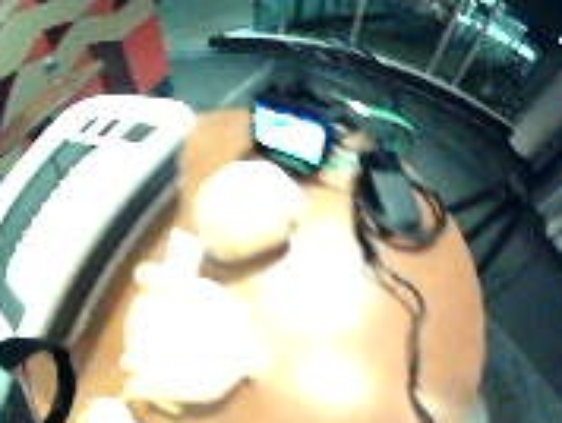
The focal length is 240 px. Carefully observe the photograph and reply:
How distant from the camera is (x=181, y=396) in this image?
0.162m

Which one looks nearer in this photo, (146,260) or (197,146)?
(146,260)

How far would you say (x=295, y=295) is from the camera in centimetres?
27.7

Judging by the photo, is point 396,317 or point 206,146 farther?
point 206,146

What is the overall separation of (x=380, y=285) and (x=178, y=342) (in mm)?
251

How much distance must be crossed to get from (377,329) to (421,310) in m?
0.067

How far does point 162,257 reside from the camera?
296 millimetres

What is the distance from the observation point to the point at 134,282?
27.2 centimetres

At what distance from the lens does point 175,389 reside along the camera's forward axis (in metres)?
0.162

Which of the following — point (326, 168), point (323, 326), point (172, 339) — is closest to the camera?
point (172, 339)

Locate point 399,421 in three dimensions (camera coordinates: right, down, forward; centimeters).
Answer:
(14.7, 22.5, 18.5)

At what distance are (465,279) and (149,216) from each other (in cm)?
47.7

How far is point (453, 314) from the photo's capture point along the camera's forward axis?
27.1cm

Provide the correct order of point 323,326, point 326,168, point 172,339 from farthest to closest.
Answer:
point 326,168
point 323,326
point 172,339

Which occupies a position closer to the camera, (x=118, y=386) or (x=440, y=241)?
(x=118, y=386)

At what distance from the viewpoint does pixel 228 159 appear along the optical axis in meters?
0.403

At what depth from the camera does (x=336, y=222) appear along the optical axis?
0.342 m

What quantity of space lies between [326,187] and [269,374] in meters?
0.277

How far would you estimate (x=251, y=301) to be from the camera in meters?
0.269

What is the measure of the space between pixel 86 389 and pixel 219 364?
20.2 cm

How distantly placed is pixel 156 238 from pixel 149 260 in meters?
0.034

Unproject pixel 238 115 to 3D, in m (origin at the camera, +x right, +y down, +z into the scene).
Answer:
(-0.080, -0.196, 0.476)

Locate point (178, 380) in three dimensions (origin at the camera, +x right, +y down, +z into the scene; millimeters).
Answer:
(-93, 148, 165)
